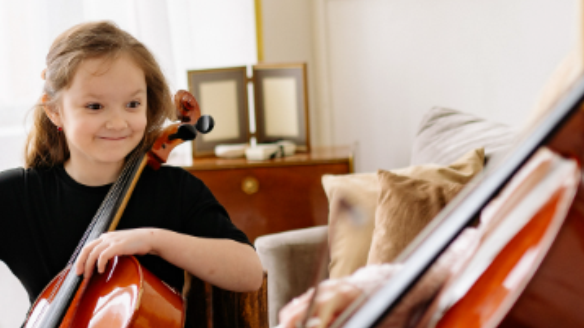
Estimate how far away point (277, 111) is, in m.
2.793
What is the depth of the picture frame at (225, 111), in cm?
277.7
